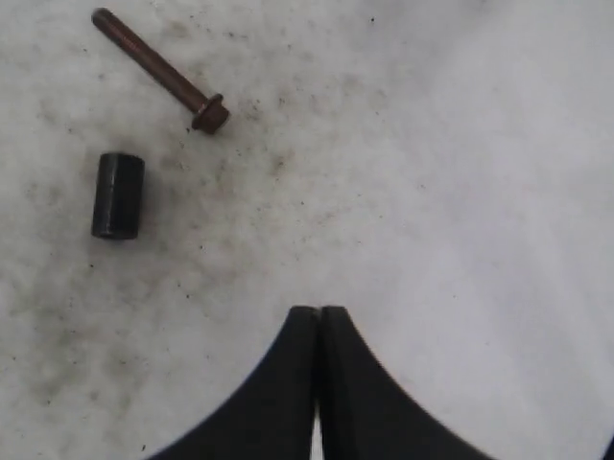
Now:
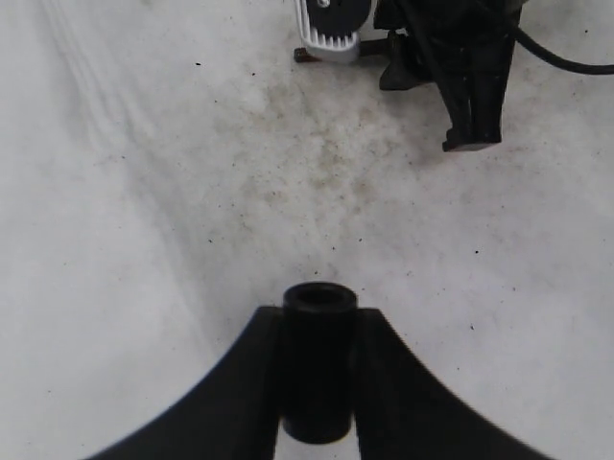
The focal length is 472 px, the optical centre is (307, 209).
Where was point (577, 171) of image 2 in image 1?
[441, 183]
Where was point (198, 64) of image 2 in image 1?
out of view
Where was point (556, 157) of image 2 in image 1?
[412, 173]
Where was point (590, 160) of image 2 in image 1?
[454, 161]
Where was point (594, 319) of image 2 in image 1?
[498, 383]
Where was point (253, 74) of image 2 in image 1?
out of view
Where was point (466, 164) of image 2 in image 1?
[295, 231]
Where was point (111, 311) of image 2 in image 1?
out of view
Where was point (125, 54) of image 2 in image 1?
out of view
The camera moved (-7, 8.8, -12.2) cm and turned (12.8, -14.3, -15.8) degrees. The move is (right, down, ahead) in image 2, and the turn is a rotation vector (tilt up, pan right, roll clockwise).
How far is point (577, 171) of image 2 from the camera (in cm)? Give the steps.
In image 1: (441, 183)
Lens distortion: small
Without the rotation = (441, 183) rotated by (-12.8, 14.3, 15.8) degrees = (572, 352)
Parallax in y = 352 - 171 = 181 px
Pixels from centre = 352 - 209 = 143 px
Depth = (focal length · move down - pixels from centre · move ahead) / parallax = (472 · 8.8 - 143 · (-12.2)) / 181 = (4153.6 - (-1744.6)) / 181 = 5898.2 / 181 = 32.6 cm
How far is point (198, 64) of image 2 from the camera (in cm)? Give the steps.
In image 1: out of view, so can't triangulate
Depth by eye ≈ 30.3 cm
